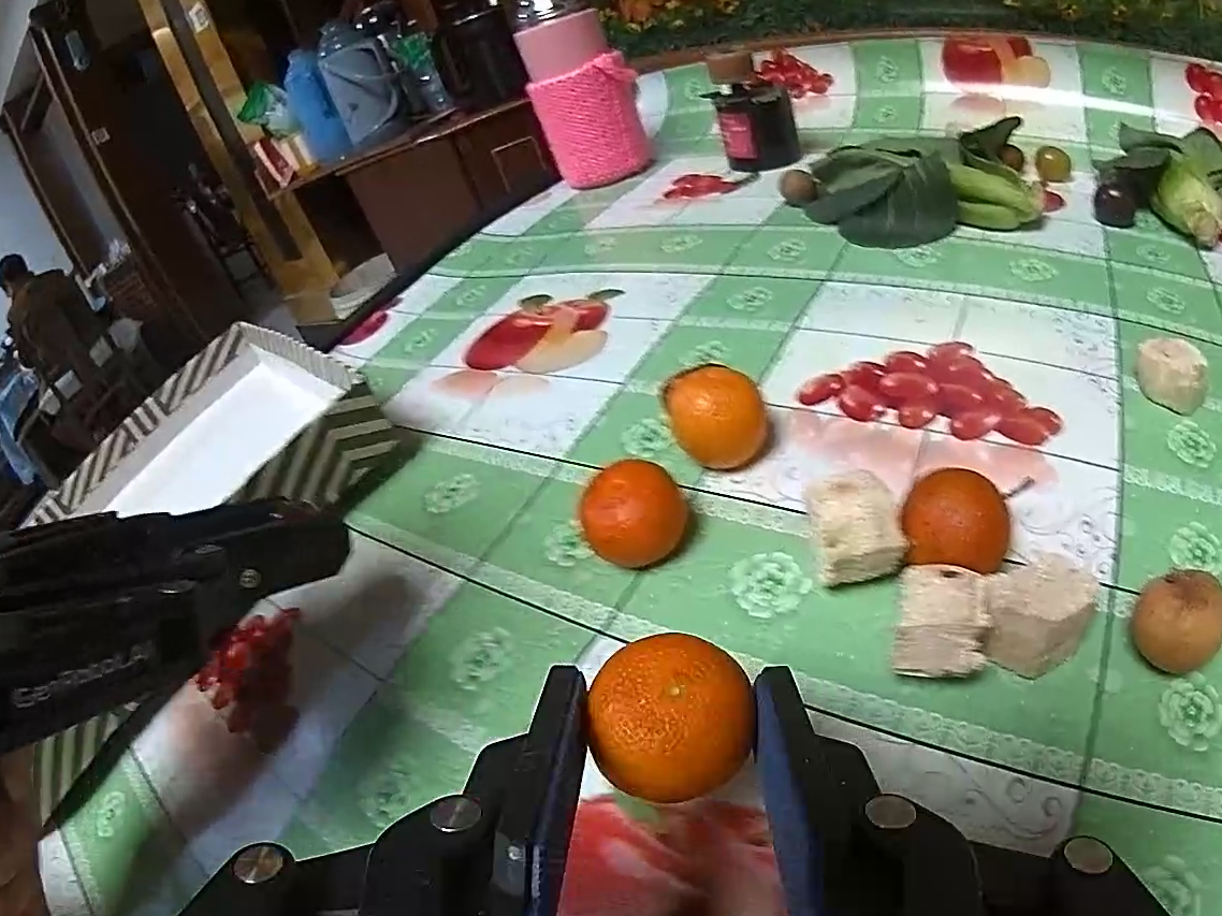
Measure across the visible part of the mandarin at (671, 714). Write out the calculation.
True span: about 3.0 cm
Edge pixels: (667, 633), (676, 804)
Span in the image = sqrt((676 - 667)^2 + (804 - 633)^2) = 171 px
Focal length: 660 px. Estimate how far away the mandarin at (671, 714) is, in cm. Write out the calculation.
Distance = focal length * true span / span in the image = 660 * 3.0 / 171 = 11.6 cm
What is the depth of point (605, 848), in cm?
14.3
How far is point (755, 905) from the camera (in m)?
0.13
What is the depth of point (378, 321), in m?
0.41
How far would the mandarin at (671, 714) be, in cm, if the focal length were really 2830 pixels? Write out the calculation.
Distance = focal length * true span / span in the image = 2830 * 3.0 / 171 = 49.6 cm
